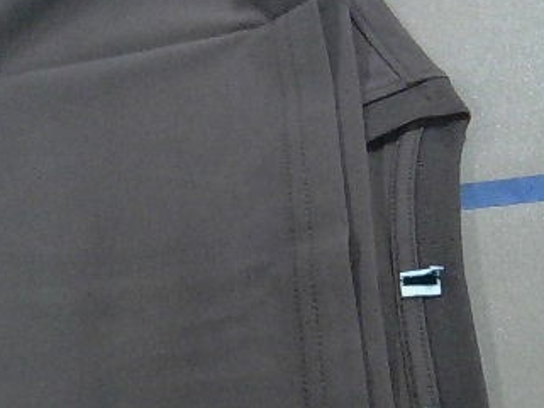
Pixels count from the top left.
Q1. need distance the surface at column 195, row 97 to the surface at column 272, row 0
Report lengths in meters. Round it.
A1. 0.05 m.

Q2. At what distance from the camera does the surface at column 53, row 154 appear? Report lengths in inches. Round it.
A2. 13 in.

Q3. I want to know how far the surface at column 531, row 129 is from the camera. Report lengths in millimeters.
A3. 285 mm.

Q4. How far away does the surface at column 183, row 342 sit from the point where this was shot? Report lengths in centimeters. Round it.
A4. 27 cm.

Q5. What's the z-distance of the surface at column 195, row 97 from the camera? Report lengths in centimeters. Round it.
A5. 32 cm.

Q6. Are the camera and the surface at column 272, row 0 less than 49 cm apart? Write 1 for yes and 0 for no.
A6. 1

